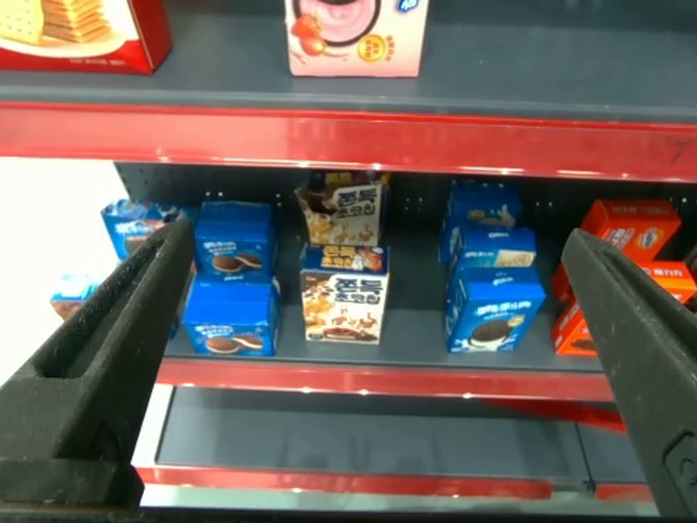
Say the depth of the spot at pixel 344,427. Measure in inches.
approximately 39.3 inches

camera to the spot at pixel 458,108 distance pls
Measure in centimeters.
approximately 32.5 centimeters

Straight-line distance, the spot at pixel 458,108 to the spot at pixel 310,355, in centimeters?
approximately 43.1 centimeters

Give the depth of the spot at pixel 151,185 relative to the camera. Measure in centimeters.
approximately 77.7 centimeters

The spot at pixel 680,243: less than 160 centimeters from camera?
yes

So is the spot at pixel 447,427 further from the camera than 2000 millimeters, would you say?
no

